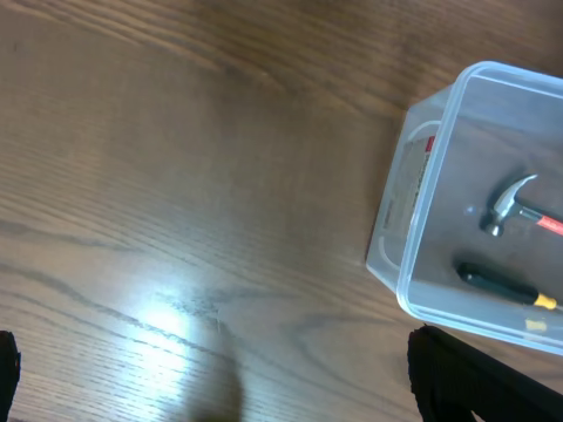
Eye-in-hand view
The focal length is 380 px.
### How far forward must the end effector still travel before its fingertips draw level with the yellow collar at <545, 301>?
Around 222 mm

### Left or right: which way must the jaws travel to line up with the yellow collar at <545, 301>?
Right

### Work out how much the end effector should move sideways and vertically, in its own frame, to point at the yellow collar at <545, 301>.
Right 314 mm, down 169 mm

